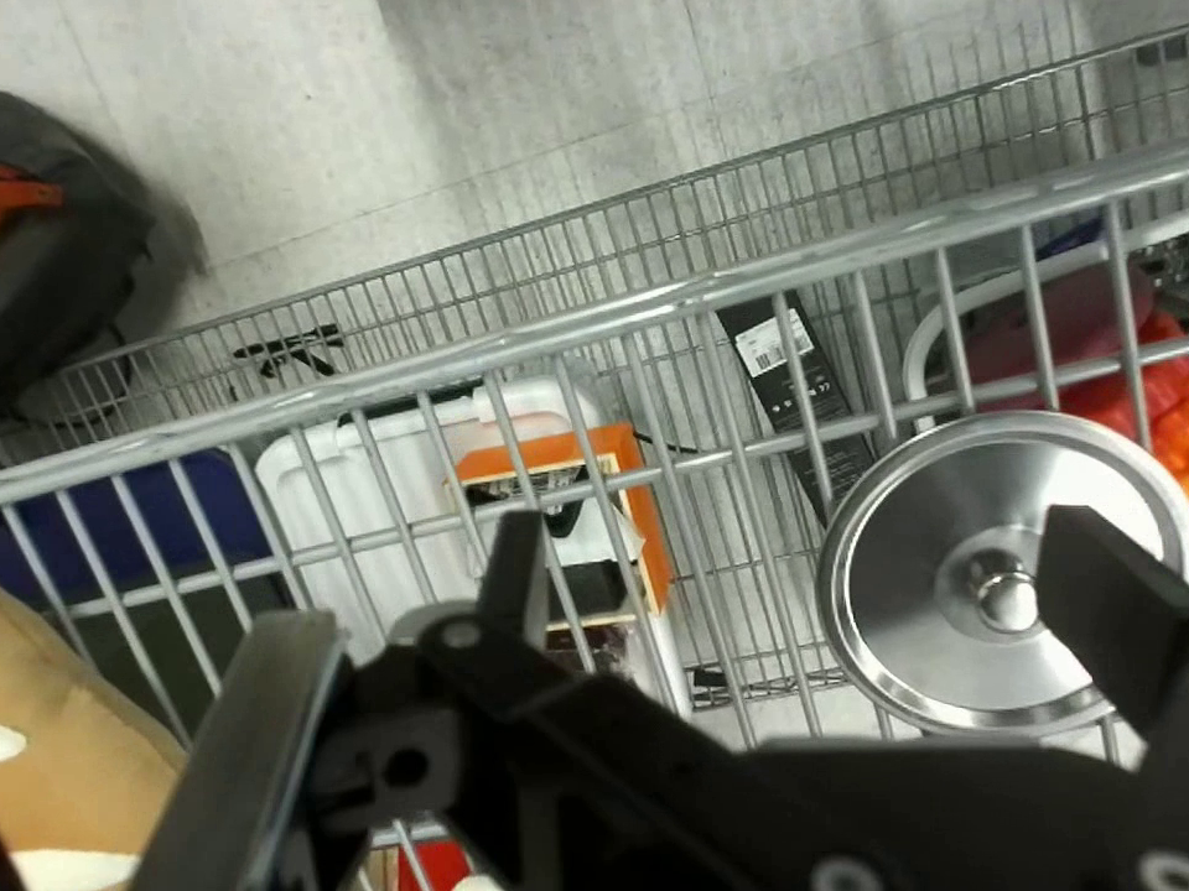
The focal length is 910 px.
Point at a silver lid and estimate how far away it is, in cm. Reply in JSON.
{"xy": [944, 645], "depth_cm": 24.8}
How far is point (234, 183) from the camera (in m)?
0.973
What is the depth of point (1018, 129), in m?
0.808
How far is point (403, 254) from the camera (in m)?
0.966
